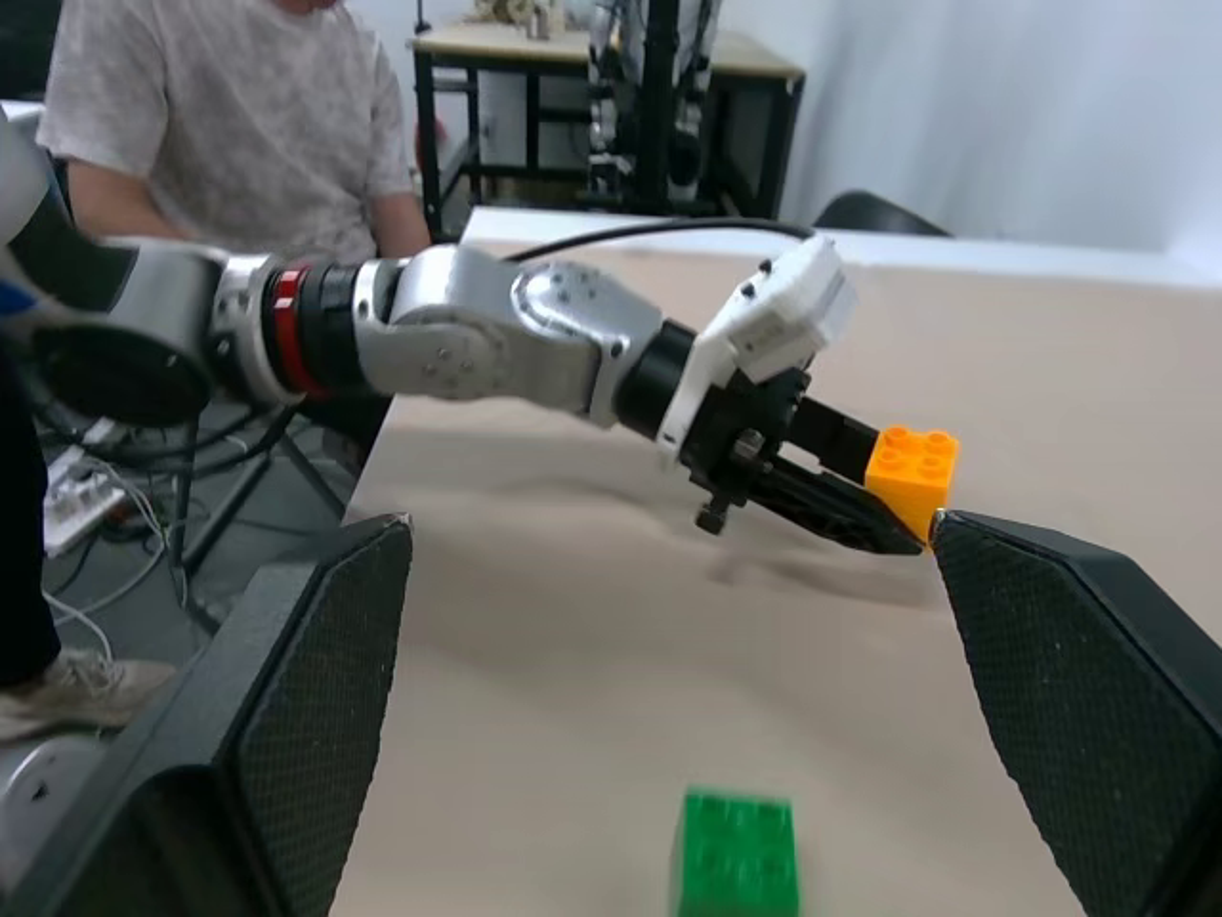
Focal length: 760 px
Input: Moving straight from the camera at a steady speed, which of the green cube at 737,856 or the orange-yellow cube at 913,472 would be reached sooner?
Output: The green cube
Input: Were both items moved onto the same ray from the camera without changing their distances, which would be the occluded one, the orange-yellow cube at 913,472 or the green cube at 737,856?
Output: The orange-yellow cube
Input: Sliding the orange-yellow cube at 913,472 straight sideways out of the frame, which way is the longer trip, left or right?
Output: Left
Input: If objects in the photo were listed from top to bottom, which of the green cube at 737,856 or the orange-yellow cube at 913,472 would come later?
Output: The green cube
